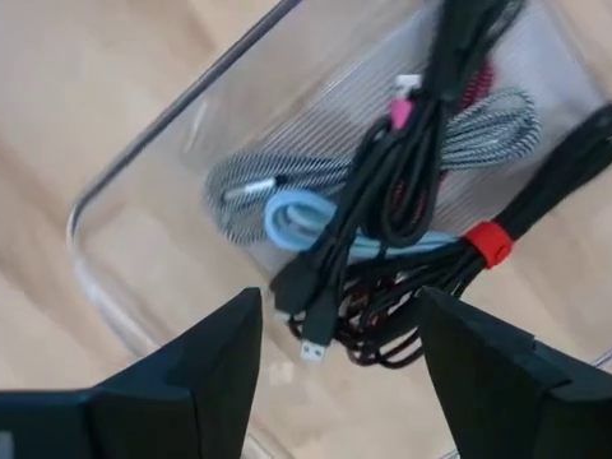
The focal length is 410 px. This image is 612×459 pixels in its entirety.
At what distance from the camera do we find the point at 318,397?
25.8cm

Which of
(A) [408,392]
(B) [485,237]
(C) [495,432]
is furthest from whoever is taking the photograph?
(A) [408,392]

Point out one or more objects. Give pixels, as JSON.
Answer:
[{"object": "clear plastic tray", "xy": [144, 166]}, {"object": "red tie", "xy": [488, 242]}]

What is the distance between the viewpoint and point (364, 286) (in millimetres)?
210

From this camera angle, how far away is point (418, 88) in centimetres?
19.4

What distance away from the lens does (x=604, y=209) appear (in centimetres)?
23.0

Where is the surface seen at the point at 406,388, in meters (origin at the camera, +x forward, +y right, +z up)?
(0.256, 0.062, -0.099)

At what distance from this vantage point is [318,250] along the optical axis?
196mm

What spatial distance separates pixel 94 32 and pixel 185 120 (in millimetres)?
63

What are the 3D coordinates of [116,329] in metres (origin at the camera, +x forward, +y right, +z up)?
(0.249, -0.114, -0.060)

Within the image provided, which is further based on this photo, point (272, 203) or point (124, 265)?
point (124, 265)

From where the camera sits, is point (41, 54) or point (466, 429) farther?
point (41, 54)

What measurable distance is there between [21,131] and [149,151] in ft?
0.234

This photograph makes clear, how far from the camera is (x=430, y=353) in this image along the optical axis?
0.323 feet

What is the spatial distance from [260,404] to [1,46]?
24.9cm

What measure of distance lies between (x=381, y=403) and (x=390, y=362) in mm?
45

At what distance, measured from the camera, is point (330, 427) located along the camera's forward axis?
0.263 metres

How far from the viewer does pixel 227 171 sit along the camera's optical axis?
22.7 cm
